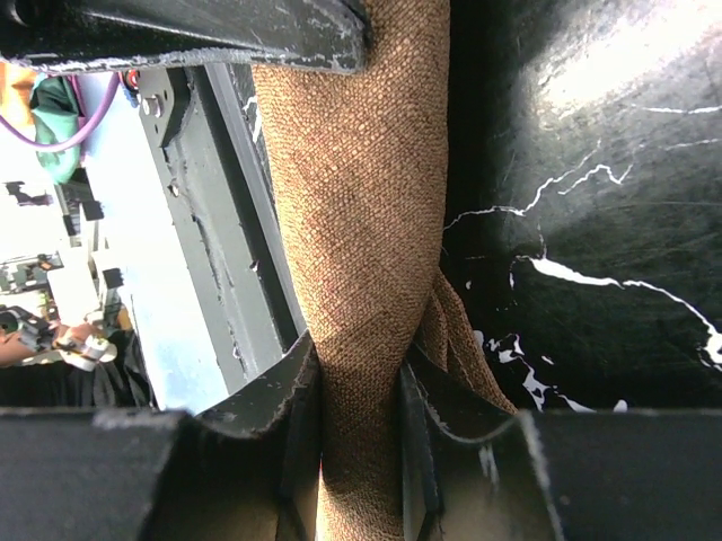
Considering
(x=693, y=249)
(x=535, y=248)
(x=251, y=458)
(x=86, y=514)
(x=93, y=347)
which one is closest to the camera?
(x=86, y=514)

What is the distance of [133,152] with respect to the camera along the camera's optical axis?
400mm

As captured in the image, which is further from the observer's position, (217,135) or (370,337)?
(217,135)

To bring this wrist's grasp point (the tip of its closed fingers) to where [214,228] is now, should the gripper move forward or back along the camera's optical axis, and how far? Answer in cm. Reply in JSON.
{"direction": "forward", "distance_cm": 11.9}

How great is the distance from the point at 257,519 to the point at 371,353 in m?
0.048

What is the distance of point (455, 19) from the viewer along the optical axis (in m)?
0.104

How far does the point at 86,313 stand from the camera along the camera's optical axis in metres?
0.870

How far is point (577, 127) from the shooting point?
3.46 inches

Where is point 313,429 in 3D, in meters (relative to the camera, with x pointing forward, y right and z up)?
(0.101, -0.012, -0.036)

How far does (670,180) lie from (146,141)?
369 mm

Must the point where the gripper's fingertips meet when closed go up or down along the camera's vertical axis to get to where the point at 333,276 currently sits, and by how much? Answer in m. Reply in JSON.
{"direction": "up", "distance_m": 0.019}

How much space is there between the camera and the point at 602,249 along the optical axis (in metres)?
0.090

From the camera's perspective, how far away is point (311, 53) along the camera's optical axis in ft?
0.279

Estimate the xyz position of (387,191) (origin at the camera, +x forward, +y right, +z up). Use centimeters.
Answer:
(9.6, 0.5, 1.8)

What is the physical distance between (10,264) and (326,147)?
3.078 metres

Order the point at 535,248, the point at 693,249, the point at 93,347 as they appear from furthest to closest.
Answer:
the point at 93,347, the point at 535,248, the point at 693,249

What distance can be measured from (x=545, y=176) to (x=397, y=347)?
51 millimetres

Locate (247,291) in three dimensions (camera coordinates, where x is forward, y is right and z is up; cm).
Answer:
(25.3, -6.7, -0.9)

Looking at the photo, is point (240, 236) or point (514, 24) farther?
point (240, 236)

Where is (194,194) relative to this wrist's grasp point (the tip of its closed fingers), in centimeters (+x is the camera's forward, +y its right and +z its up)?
(13.2, -10.7, 7.1)

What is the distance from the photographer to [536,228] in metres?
0.101

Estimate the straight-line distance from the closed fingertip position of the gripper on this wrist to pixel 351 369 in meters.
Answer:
0.045

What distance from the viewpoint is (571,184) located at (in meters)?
0.092

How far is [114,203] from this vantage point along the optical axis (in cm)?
54.5

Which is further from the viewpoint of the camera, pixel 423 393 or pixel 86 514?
pixel 423 393

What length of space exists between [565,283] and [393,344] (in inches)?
1.62

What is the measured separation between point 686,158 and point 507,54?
4.3 centimetres
